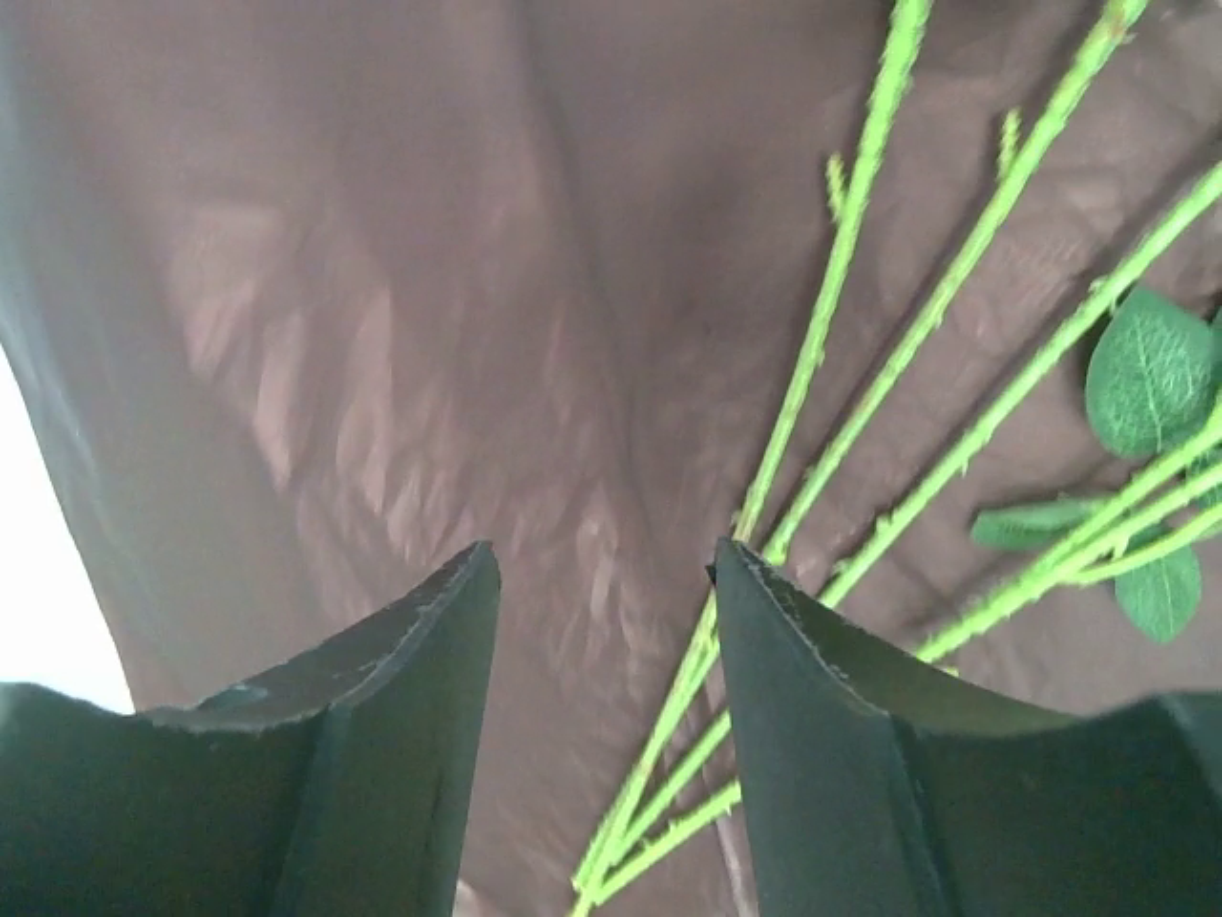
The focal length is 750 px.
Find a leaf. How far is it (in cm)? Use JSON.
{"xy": [1152, 362], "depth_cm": 17.6}
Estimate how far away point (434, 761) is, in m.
0.094
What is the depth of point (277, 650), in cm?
31.8
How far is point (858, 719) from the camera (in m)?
0.066
